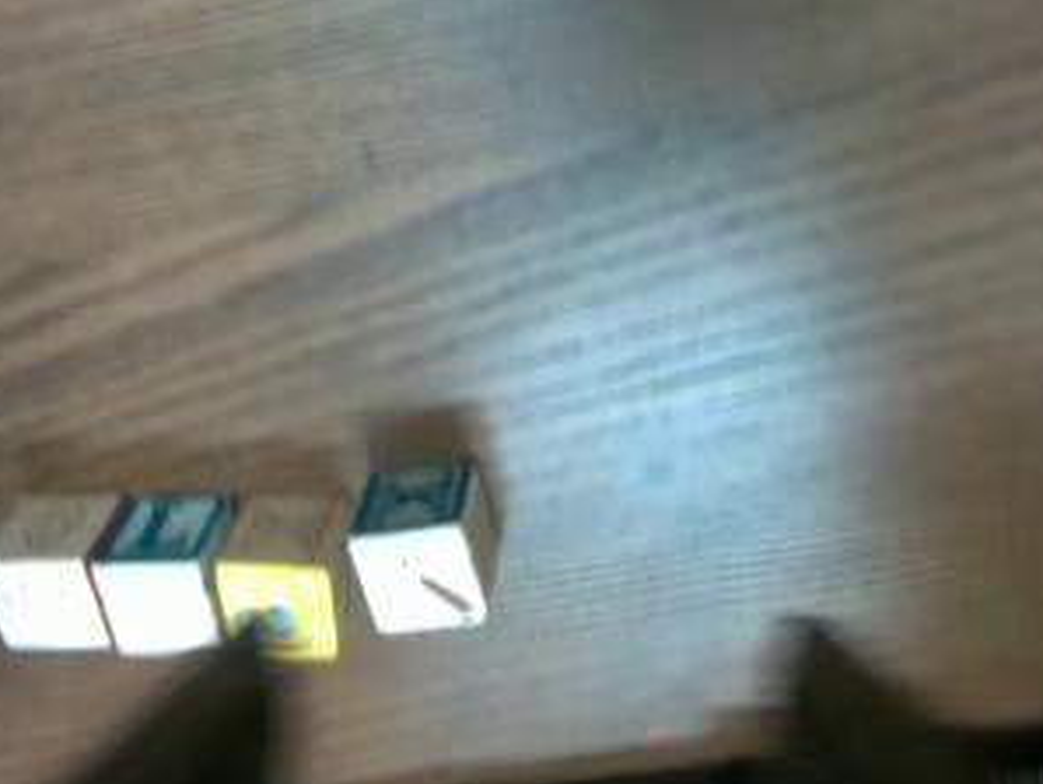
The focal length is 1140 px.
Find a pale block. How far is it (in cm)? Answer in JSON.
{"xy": [33, 575], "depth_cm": 29.6}
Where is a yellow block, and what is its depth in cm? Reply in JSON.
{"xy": [274, 596], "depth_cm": 29.1}
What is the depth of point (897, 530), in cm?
30.1
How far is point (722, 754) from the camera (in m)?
0.332
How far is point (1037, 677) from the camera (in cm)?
31.8
